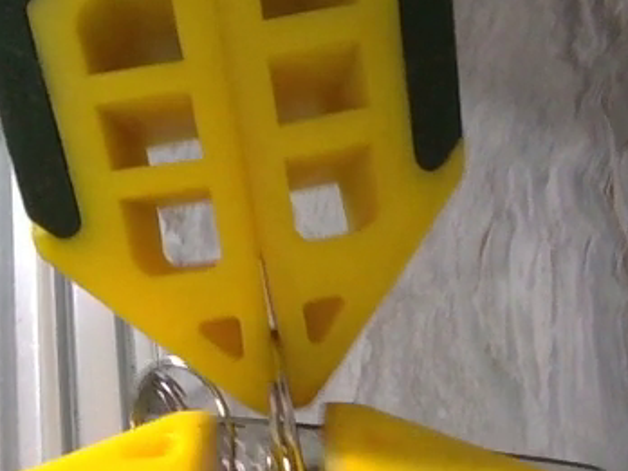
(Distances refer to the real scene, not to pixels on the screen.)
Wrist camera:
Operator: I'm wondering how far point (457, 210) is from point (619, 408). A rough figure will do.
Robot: roughly 13 centimeters
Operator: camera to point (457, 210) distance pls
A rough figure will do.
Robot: roughly 40 centimeters
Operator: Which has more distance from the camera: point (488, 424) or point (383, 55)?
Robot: point (488, 424)
